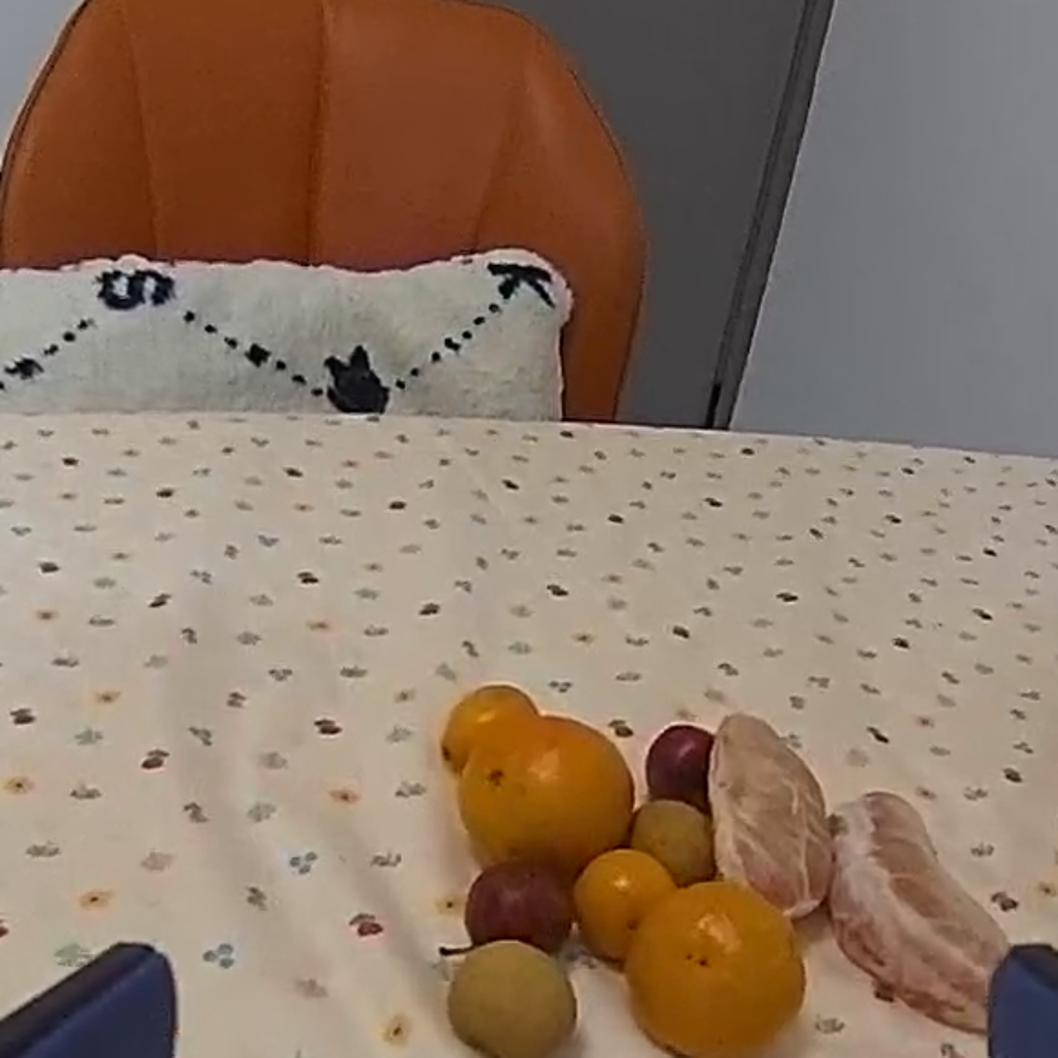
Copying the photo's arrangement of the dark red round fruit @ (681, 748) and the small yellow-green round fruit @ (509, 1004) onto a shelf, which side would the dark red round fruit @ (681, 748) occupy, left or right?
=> right
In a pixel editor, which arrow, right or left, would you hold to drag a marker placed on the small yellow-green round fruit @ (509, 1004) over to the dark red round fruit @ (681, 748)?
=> right
